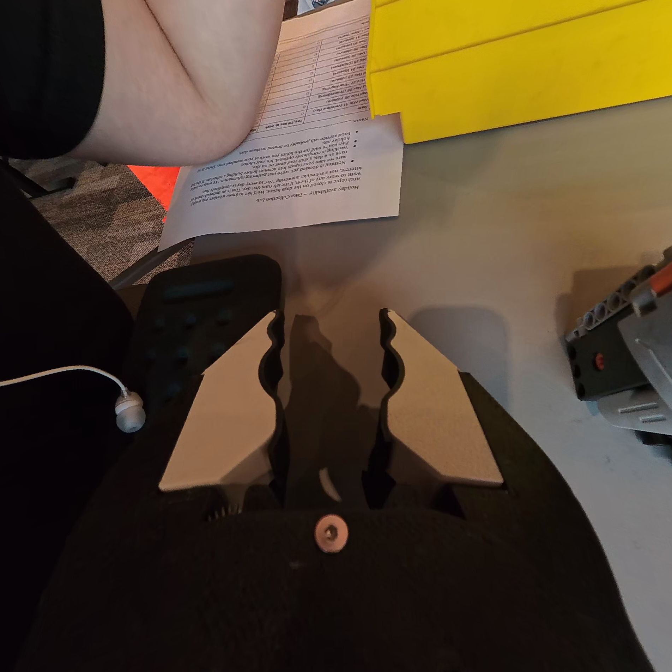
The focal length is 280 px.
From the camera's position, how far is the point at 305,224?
199 mm

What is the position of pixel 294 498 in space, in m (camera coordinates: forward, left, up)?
(0.137, 0.020, -0.079)

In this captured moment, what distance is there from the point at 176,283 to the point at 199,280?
0.71 inches

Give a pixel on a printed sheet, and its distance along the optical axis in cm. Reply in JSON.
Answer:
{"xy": [298, 173], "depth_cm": 21.9}

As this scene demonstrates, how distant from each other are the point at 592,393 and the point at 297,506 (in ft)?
0.442

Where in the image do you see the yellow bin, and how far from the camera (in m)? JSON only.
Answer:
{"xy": [518, 66], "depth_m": 0.148}

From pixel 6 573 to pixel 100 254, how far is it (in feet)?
5.890

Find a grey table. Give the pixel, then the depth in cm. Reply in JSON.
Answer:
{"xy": [510, 224], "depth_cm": 15.7}

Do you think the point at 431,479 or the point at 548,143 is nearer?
the point at 431,479

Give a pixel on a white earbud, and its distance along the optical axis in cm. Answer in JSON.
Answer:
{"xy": [129, 415], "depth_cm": 14.3}

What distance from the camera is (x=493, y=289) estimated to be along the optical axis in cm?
14.7

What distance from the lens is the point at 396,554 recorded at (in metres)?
0.048

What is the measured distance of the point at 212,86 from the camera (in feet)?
0.673

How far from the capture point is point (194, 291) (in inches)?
7.02

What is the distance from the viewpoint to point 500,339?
0.452 ft

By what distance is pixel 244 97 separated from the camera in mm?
218

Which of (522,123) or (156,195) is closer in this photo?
(522,123)

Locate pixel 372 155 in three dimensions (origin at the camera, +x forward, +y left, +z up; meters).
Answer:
(0.205, -0.026, 0.130)

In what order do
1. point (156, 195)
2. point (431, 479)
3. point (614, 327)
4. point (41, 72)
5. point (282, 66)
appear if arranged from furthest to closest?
point (156, 195) → point (282, 66) → point (41, 72) → point (614, 327) → point (431, 479)

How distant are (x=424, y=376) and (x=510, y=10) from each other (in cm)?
17.1

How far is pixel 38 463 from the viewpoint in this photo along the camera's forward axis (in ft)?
0.416
